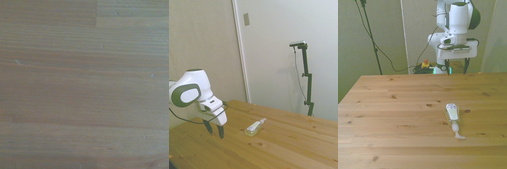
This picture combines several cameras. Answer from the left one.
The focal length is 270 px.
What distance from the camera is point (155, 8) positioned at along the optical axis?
26.2 centimetres

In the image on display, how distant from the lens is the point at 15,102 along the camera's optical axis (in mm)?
251

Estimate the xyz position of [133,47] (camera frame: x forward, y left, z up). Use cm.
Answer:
(25.6, -4.6, 3.5)

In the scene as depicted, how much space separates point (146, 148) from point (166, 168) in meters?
0.024

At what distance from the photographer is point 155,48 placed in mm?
256

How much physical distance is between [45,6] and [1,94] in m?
0.094

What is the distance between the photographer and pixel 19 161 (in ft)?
0.792

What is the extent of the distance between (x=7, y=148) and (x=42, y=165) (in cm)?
3.5

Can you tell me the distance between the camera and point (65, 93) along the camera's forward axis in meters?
0.251

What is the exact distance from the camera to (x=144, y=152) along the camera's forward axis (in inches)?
9.46

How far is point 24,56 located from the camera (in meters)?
0.257

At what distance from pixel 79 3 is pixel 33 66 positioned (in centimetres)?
7.5

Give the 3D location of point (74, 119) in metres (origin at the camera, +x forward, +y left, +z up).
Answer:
(0.247, 0.009, -0.032)

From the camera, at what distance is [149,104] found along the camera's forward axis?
247 millimetres

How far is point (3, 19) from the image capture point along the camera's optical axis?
0.866ft

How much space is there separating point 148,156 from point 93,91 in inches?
2.97

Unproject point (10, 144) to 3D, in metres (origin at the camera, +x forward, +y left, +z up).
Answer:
(0.244, 0.067, -0.054)

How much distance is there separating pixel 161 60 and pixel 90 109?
0.263 ft
